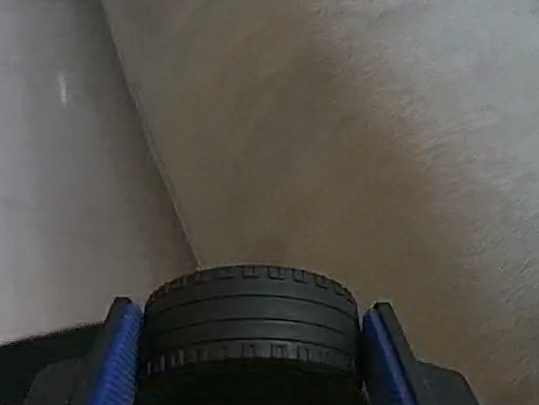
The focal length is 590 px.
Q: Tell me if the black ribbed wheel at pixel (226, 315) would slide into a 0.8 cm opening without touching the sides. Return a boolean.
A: False
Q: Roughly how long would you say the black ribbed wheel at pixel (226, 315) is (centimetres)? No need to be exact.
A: 4 cm or so.
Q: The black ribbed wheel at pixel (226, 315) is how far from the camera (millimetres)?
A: 105 mm.
